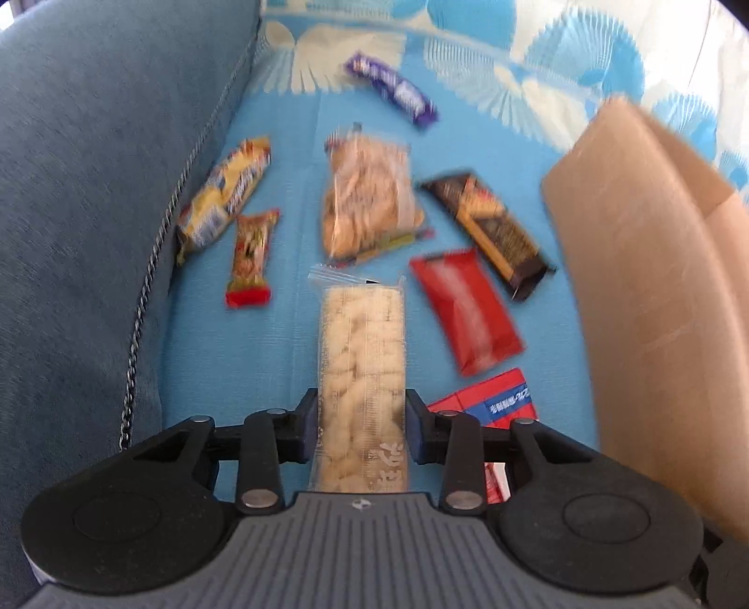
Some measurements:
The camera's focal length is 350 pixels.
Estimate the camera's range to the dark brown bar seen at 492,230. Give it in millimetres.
233 millimetres or so.

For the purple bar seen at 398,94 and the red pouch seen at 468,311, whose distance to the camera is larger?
It's the purple bar.

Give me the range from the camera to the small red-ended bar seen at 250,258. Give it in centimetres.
Depth: 19.5 centimetres.

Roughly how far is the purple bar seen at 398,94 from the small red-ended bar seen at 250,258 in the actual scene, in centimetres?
Roughly 21.8 centimetres in a straight line.

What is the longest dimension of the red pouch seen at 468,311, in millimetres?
79 millimetres.

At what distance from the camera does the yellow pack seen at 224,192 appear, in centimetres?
Its depth is about 20.9 centimetres.

